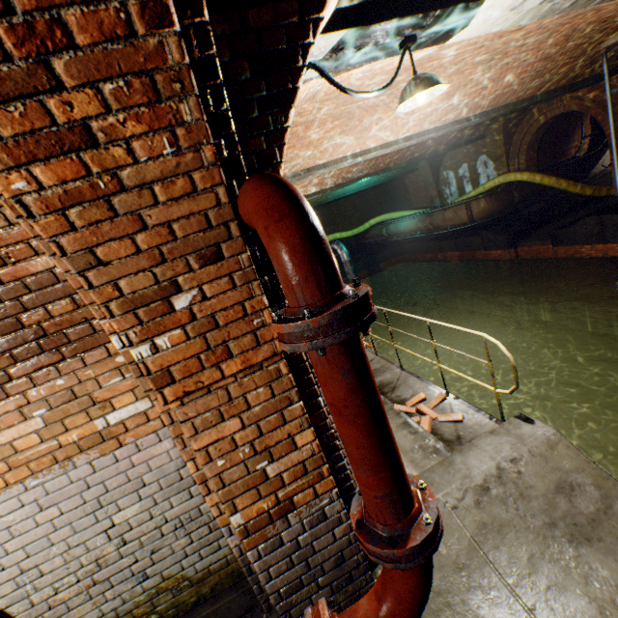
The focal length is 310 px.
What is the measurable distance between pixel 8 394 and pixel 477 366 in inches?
627

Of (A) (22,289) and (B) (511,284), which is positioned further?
(B) (511,284)

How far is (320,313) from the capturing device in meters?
1.01

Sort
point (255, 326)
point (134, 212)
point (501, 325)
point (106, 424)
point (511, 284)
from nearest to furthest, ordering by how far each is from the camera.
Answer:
point (134, 212), point (255, 326), point (106, 424), point (511, 284), point (501, 325)

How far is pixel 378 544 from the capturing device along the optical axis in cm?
126

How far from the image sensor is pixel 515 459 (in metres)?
3.10

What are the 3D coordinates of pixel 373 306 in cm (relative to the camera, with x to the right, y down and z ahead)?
(24, -1, 114)

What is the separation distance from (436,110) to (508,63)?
1442mm

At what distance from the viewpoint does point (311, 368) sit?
2574 mm

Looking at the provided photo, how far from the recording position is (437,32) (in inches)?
109

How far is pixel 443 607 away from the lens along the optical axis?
94.7 inches

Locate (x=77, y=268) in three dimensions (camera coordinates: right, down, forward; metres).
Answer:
(-0.93, -0.16, 1.25)

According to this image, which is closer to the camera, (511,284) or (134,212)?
(134,212)

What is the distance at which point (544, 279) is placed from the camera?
13328 millimetres

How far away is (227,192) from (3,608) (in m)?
3.29

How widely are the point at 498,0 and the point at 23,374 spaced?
4.60 m

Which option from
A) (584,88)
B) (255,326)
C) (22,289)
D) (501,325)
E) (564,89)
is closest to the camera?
(255,326)

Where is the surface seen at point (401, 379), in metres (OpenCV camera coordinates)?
(1.69, 1.30, 5.67)

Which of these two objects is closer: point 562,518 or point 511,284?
point 562,518

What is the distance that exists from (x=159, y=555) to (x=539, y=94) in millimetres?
12802

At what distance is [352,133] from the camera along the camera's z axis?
21.4 ft

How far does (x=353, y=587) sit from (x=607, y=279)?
1385 centimetres

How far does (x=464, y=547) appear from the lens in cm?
267
